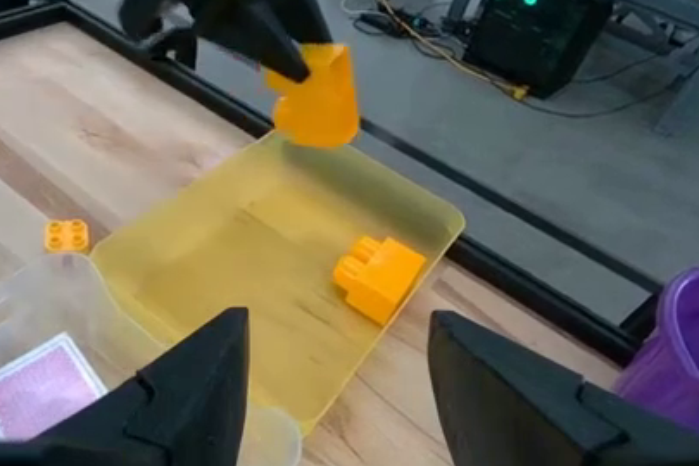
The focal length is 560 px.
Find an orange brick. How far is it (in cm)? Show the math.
Pixel: (316, 95)
Endpoints: (305, 46), (321, 146)
Size in pixels = √((321 - 305)² + (146 - 46)²) = 101 px
Actual size ≈ 6.9 cm
Depth = focal length × actual size / size in pixels = 560 × 6.9 / 101 = 38.3 cm
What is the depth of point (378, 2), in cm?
315.1
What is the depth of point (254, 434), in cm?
35.5
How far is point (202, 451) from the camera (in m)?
0.071
